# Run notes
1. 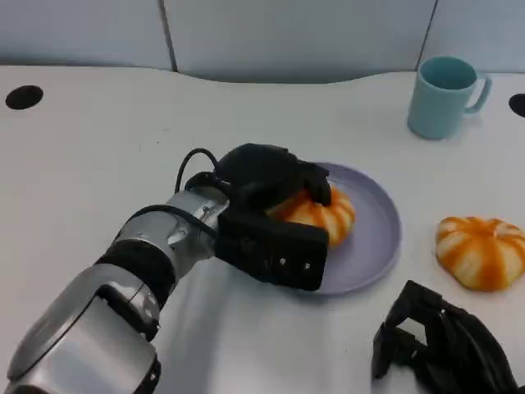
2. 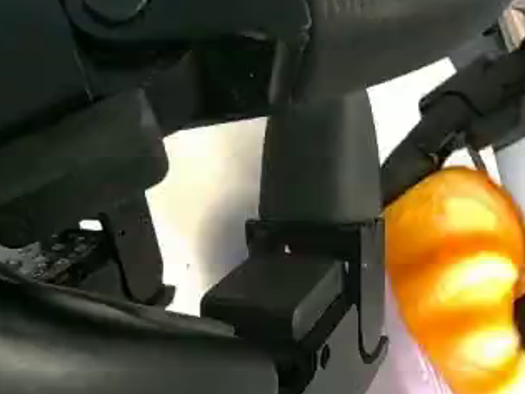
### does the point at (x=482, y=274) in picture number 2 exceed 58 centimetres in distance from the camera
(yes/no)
No

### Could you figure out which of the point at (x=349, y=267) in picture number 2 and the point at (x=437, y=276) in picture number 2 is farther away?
The point at (x=437, y=276) in picture number 2

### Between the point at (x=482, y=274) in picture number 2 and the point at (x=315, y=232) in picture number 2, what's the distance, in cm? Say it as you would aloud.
Fourteen centimetres

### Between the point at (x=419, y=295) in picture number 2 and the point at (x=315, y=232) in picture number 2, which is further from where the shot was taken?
The point at (x=419, y=295) in picture number 2

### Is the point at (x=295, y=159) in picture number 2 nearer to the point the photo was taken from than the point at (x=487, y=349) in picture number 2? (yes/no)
Yes

